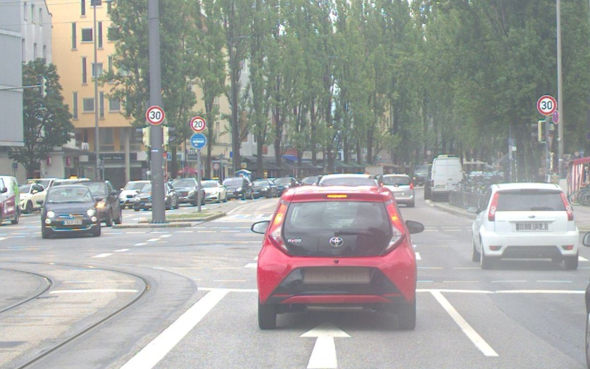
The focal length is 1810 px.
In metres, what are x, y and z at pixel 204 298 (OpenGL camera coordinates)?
(-1.12, -1.41, -22.48)

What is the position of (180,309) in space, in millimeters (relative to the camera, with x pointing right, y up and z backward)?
(-1310, -1412, -20695)

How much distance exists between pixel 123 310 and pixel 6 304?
2.17m

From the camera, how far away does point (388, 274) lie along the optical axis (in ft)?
57.2

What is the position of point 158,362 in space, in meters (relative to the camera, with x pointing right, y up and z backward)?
(-1.12, -1.45, -14.84)

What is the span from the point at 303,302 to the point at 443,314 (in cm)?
333

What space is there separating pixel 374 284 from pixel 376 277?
0.20ft

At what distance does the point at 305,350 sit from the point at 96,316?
453 cm

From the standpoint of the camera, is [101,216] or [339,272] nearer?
[339,272]

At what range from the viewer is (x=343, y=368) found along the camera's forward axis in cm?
1448

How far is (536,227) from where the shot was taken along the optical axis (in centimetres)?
2970

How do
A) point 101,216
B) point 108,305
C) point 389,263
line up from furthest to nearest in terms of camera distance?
point 101,216, point 108,305, point 389,263

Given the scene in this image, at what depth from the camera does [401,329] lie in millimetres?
18103

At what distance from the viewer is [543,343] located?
55.4 ft

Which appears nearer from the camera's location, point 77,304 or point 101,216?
point 77,304

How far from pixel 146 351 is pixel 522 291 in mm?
9906

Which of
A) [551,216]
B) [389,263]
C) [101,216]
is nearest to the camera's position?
[389,263]

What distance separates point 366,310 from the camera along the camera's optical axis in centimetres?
1770

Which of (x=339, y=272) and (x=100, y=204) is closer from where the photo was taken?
(x=339, y=272)

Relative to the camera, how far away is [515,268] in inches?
1189

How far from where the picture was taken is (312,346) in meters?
16.4

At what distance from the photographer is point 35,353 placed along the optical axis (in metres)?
15.8

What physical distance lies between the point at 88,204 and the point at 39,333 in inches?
1312
